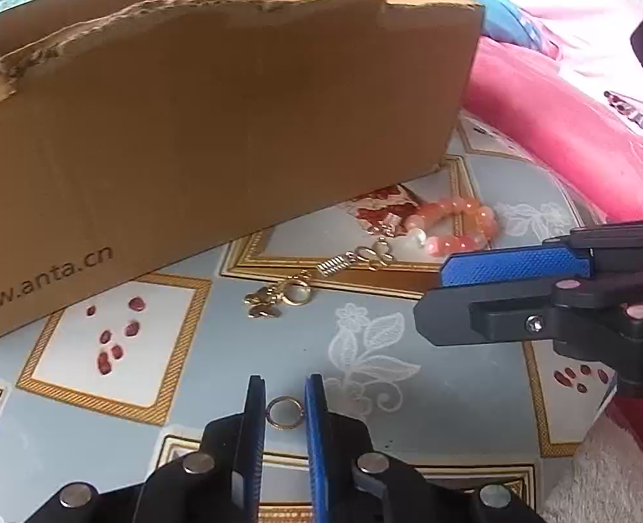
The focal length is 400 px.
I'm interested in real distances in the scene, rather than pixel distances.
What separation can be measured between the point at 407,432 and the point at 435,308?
0.05 meters

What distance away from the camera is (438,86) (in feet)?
0.65

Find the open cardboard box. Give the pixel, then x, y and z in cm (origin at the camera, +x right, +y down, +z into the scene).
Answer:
(154,157), at (-6.0, -3.9, 13.2)

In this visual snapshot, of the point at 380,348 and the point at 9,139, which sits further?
the point at 380,348

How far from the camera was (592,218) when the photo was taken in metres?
0.24

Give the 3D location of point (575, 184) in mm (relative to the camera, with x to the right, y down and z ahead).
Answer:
(234, -74, 306)

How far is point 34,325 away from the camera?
14.0 cm

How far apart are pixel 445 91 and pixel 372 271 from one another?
0.11 m

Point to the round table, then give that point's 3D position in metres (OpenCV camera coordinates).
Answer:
[76,462], at (-0.084, 0.069, 0.105)

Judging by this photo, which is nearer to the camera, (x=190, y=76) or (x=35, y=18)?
(x=190, y=76)

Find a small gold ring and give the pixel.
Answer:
(285, 413)

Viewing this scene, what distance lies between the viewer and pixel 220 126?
0.14 m

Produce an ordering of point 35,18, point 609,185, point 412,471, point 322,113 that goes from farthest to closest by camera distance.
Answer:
1. point 609,185
2. point 35,18
3. point 322,113
4. point 412,471

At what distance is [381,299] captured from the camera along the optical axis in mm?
174

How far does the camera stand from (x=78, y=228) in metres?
0.13

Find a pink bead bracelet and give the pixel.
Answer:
(458,229)

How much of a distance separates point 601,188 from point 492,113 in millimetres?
135

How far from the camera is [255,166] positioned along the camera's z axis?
16.5cm

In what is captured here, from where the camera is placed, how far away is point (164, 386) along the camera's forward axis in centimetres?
13.2

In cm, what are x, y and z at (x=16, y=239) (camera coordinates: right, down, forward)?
(-11.0, -1.0, 11.4)

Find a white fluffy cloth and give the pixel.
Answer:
[620,520]

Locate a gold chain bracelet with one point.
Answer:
[316, 280]

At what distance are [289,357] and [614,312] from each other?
11.3 centimetres
